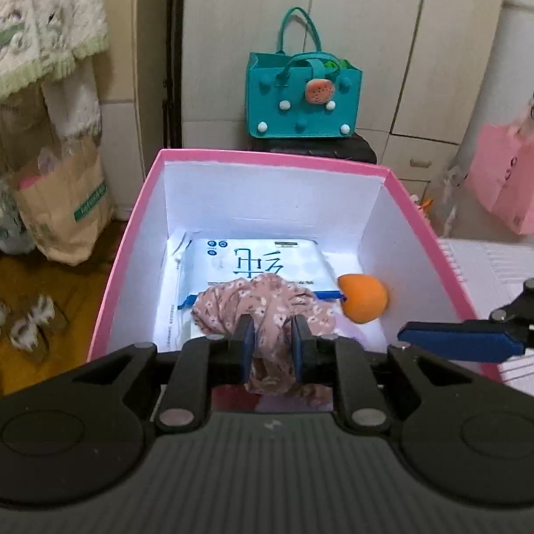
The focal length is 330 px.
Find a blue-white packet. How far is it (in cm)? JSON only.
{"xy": [211, 261], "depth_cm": 26.9}
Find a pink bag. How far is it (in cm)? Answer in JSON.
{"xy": [508, 178], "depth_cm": 79.8}
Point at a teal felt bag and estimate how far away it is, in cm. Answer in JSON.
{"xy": [306, 95], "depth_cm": 73.4}
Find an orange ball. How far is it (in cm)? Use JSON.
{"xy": [365, 293], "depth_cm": 27.1}
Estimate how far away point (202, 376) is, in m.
0.08
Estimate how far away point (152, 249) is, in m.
0.25
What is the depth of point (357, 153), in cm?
86.7
